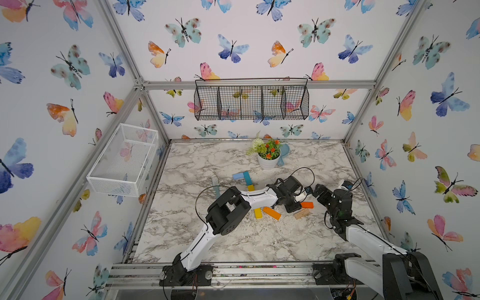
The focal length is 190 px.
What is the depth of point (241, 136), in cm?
127.7
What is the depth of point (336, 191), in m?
0.71
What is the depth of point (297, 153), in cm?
117.2
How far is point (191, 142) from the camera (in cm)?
125.0
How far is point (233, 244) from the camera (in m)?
0.83
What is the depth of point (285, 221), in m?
0.90
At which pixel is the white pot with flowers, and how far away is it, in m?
(268, 152), 0.989 m
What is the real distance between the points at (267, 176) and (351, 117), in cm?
62.9
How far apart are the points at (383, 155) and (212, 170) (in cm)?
89.4
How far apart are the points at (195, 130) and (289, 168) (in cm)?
63.9
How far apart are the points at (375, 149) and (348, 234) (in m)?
0.59
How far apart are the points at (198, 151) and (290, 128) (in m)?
0.60
